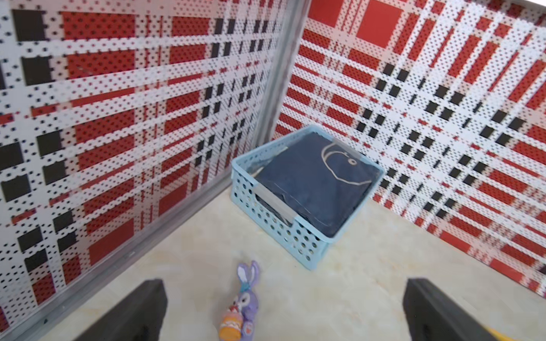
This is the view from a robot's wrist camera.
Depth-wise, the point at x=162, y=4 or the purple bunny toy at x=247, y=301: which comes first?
The point at x=162, y=4.
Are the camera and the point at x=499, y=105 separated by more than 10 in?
Yes.
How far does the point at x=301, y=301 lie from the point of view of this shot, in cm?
About 38.3 cm.
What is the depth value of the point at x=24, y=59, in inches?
About 7.9 in.
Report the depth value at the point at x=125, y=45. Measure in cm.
About 26.2 cm.
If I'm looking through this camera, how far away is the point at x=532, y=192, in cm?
About 49.7 cm.
